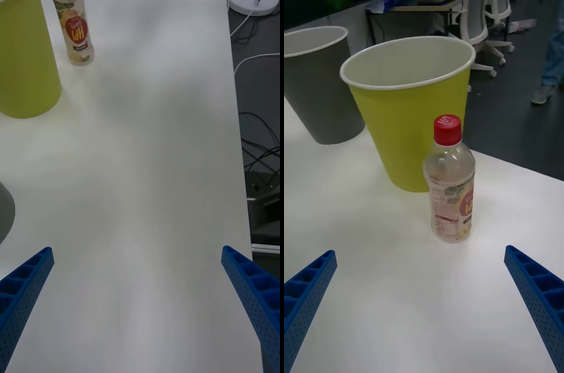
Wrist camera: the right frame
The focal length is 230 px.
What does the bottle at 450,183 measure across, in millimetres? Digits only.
61
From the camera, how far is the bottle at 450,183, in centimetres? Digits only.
27.7
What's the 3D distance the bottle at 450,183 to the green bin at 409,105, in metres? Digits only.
0.120
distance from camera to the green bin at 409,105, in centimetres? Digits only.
30.6
